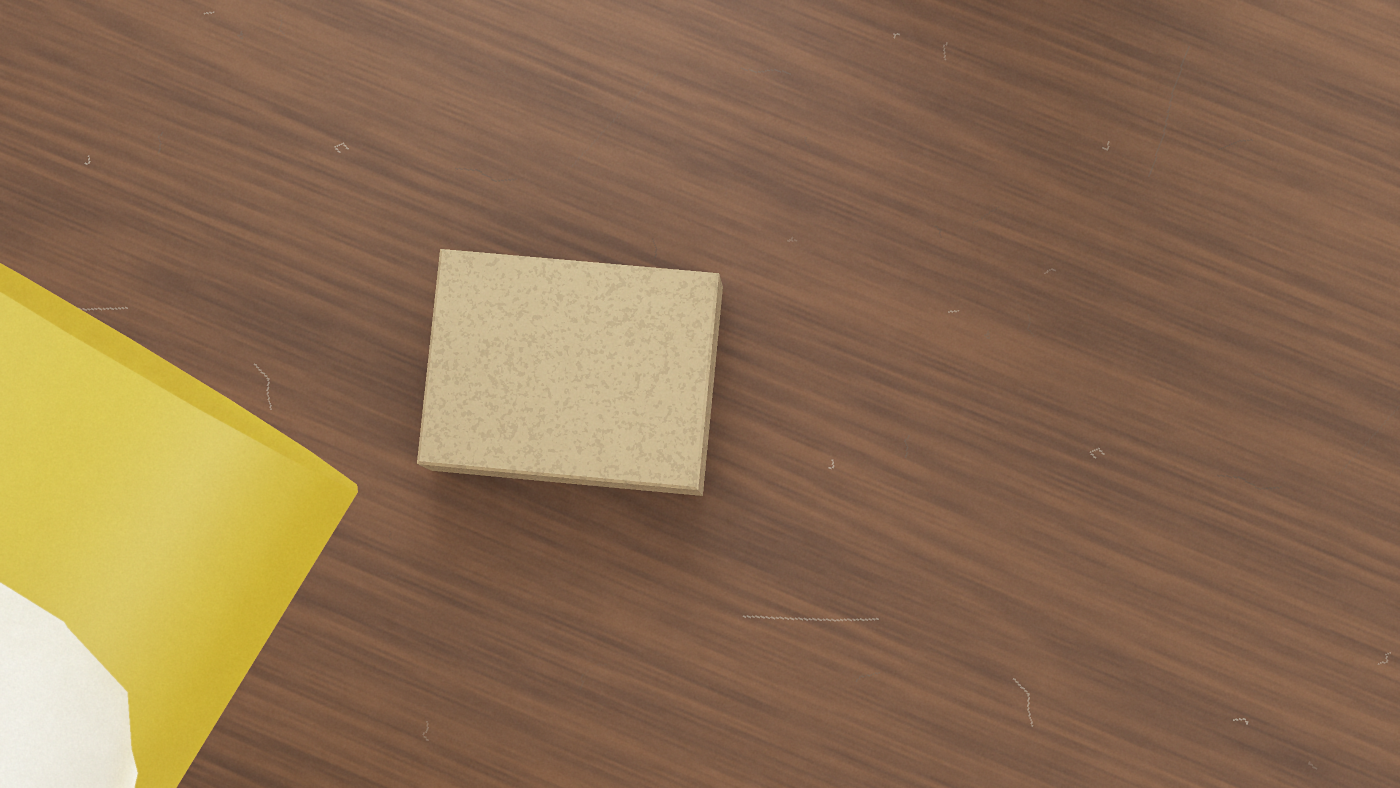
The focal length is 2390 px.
<question>Estimate how far from the lens the spot at pixel (x=175, y=375) is. (in centimeters)</question>
<answer>The distance between the lens and the spot at pixel (x=175, y=375) is 44.0 cm.</answer>
<question>How far are the spot at pixel (x=602, y=59) and the box seen at (x=571, y=372) from each other? (in centimeters)</question>
<answer>Going straight from the spot at pixel (x=602, y=59) to the box seen at (x=571, y=372) covers 9.7 cm.</answer>
<question>What's the camera-distance offset of the spot at pixel (x=602, y=59) beyond the spot at pixel (x=40, y=374)? (in centimeters)</question>
<answer>The extra depth of the spot at pixel (x=602, y=59) over the spot at pixel (x=40, y=374) is 31.2 cm.</answer>
<question>Which is at a greater distance from the camera, the spot at pixel (x=133, y=739) or the spot at pixel (x=433, y=336)?</question>
<answer>Ranking the spot at pixel (x=133, y=739) and the spot at pixel (x=433, y=336) by depth, the farther comes out as the spot at pixel (x=433, y=336).</answer>
<question>Find the depth of the box seen at (x=571, y=372). (in centimeters)</question>
<answer>The estimated depth of the box seen at (x=571, y=372) from the camera is 64.6 cm.</answer>
<question>Is the spot at pixel (x=447, y=337) less than 90 cm away from where the picture was taken? Write 1 for yes and 0 for no.</question>
<answer>1</answer>
<question>what is distance of the spot at pixel (x=242, y=508) to the camera
(in centimeters)</question>
<answer>Along the camera's viewing axis, the spot at pixel (x=242, y=508) is 39.1 cm out.</answer>
